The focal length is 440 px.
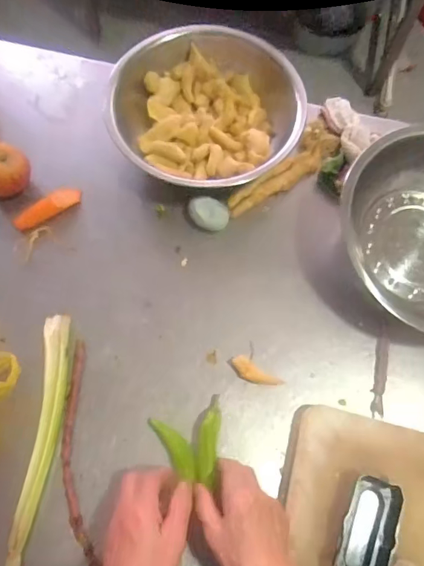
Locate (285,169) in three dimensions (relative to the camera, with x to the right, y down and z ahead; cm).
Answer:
(10.9, -16.9, 66.1)

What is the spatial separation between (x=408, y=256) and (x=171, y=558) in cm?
48.0

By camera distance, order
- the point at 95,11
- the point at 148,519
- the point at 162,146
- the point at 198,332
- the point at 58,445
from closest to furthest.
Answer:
the point at 148,519 < the point at 58,445 < the point at 198,332 < the point at 162,146 < the point at 95,11

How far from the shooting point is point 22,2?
178.9 cm

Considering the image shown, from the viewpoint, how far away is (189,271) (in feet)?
2.005

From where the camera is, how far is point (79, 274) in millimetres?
597

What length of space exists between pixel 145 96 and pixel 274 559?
0.622 m

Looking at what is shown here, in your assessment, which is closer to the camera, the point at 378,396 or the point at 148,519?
the point at 148,519

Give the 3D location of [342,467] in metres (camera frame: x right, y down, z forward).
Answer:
(0.149, 0.210, 0.506)

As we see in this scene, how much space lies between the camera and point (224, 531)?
0.422 metres

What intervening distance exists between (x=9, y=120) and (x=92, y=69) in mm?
167

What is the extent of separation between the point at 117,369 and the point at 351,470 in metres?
0.302

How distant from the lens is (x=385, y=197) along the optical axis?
0.627 m

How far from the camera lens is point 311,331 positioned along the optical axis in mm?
589

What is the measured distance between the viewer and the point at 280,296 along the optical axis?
1.965ft

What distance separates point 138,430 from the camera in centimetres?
53.8

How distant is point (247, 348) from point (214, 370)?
2.03 inches

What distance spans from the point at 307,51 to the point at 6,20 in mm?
1231

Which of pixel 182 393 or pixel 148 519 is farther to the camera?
pixel 182 393

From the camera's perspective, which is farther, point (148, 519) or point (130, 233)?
point (130, 233)

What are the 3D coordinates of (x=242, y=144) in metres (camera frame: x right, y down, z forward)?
(0.045, -0.206, 0.660)

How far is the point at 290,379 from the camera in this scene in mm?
561

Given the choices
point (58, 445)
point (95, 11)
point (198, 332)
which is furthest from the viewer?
point (95, 11)
